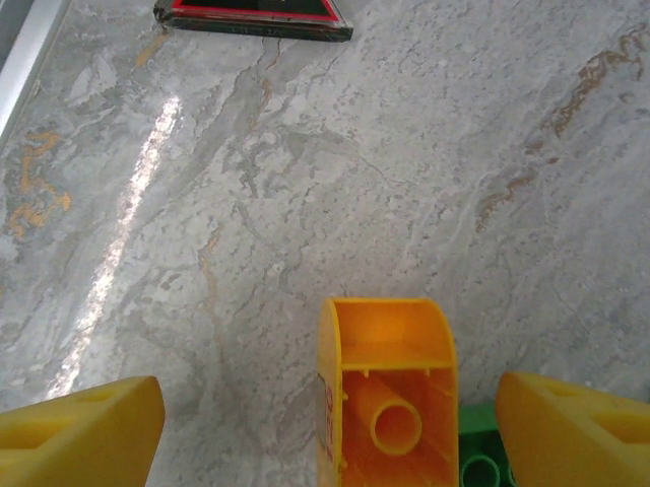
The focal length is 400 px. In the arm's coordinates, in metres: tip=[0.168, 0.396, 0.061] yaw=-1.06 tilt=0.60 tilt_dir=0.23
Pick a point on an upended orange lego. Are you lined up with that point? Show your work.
Upended orange lego: pixel (386, 390)
Going straight down, the gripper lands at: (327, 389)
Error right in the image ≈ 0.017 m
Error up in the image ≈ -0.001 m
Image right, in the arm's axes = (cos(yaw), sin(yaw)) = (cos(-1.06), sin(-1.06)) = (0.489, -0.872)
Image up, in the arm's axes = (-sin(yaw), cos(yaw)) = (0.872, 0.489)
Move = error right · image right + error up · image up = 0.017 · (0.489, -0.872) + (-0.001) · (0.872, 0.489) = (0.007, -0.015) m
New position = tip + move = (0.168, 0.396) + (0.007, -0.015) = (0.175, 0.381) m
Length of the move = √(0.007² + (-0.015)²) = 0.017 m
Lined up (within 0.02 m)? 0.017 < 0.02, so yes
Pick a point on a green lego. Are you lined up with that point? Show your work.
Green lego: pixel (477, 462)
Going straight down, the gripper lands at: (327, 389)
Error right in the image ≈ 0.051 m
Error up in the image ≈ -0.029 m
Image right, in the arm's axes = (cos(yaw), sin(yaw)) = (cos(-1.06), sin(-1.06)) = (0.489, -0.872)
Image up, in the arm's axes = (-sin(yaw), cos(yaw)) = (0.872, 0.489)
Move = error right · image right + error up · image up = 0.051 · (0.489, -0.872) + (-0.029) · (0.872, 0.489) = (0.000, -0.059) m
New position = tip + move = (0.168, 0.396) + (0.000, -0.059) = (0.168, 0.337) m
Length of the move = √(0.000² + (-0.059)²) = 0.059 m
Lined up (within 0.02 m)? 0.059 ≥ 0.02, so no
